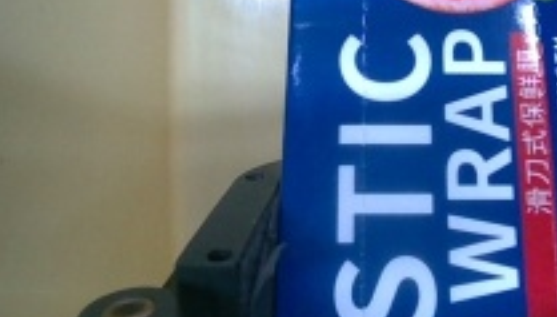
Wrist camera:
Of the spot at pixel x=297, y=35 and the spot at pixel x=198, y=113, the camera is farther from the spot at pixel x=198, y=113.
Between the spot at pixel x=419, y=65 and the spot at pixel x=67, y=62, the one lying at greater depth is the spot at pixel x=67, y=62.
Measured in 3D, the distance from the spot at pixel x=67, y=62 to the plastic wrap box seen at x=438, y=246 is 4.3 inches.
